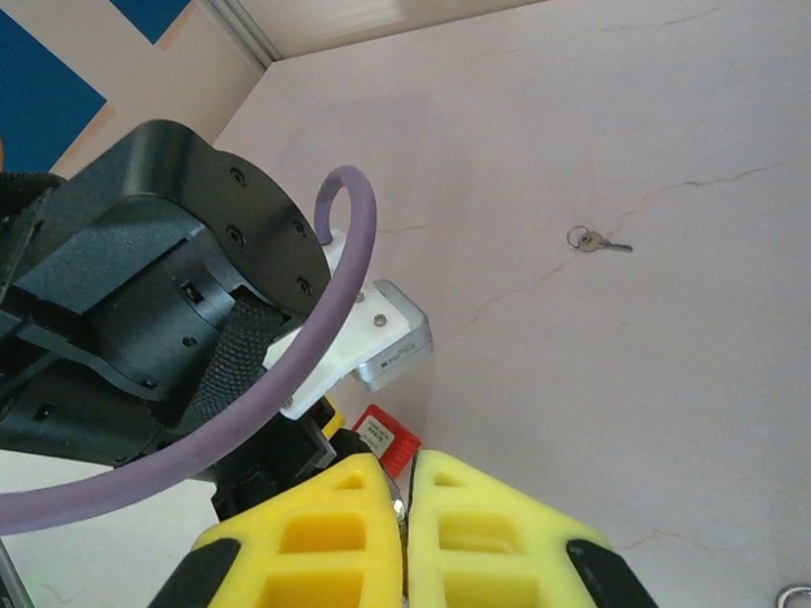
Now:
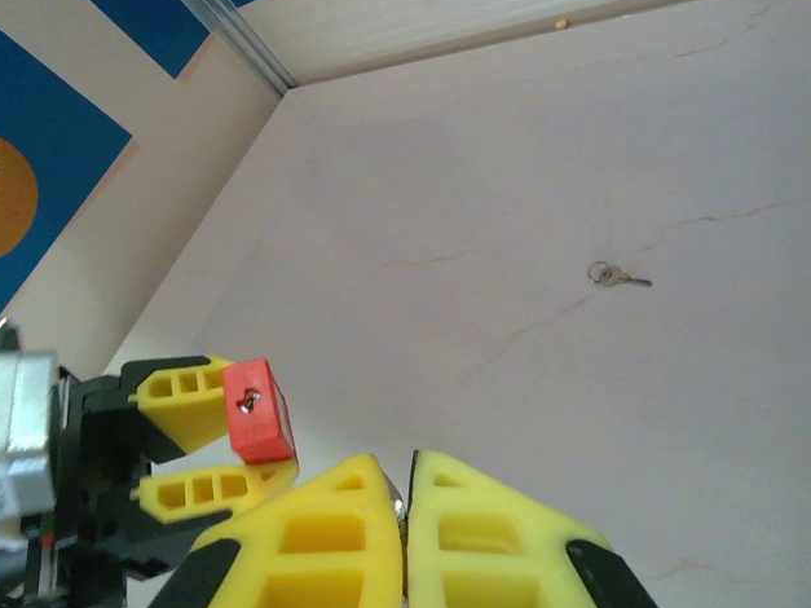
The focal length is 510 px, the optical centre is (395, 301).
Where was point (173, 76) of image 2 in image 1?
[152, 42]
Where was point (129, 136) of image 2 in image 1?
[104, 101]
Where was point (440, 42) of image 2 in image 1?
[427, 13]
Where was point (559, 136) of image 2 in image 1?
[543, 104]
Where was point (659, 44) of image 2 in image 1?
[648, 12]
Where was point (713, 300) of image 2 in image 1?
[695, 265]
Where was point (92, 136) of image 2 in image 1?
[63, 98]
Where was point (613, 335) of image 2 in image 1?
[591, 301]
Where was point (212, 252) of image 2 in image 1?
hidden
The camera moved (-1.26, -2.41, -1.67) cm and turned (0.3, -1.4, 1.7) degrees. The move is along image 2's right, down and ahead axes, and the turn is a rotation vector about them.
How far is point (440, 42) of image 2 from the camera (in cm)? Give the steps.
In image 1: (427, 13)
Lens distortion: small
Without the rotation = (427, 13) rotated by (-0.3, 1.4, -1.7) degrees = (431, 15)
Disparity in y = 15 - 42 = -27 px
Pixels from centre = 15 - 301 = -286 px
Depth = (focal length * move down - pixels from centre * move ahead) / disparity = (510 * (-2.41) - (-286) * (-1.67)) / (-27) = (-1229.1 - 477.62) / (-27) = -1706.72 / (-27) = 63.2 cm
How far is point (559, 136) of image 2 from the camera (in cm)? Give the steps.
In image 1: (543, 104)
Lens distortion: small
Without the rotation = (543, 104) rotated by (-0.3, 1.4, -1.7) degrees = (550, 101)
Disparity in y = 101 - 136 = -35 px
Pixels from centre = 101 - 301 = -200 px
Depth = (focal length * move down - pixels from centre * move ahead) / disparity = (510 * (-2.41) - (-200) * (-1.67)) / (-35) = (-1229.1 - 334) / (-35) = -1563.1 / (-35) = 44.7 cm
